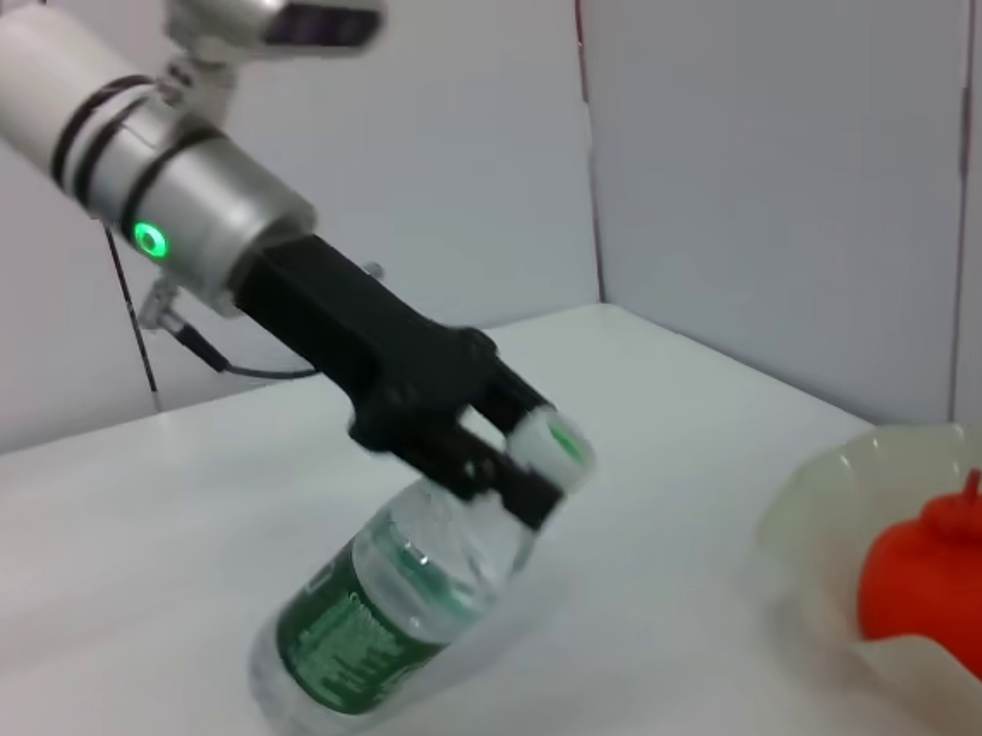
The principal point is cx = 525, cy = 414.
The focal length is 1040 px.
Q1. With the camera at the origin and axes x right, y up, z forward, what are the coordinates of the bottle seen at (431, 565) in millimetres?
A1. -36, -59, 403

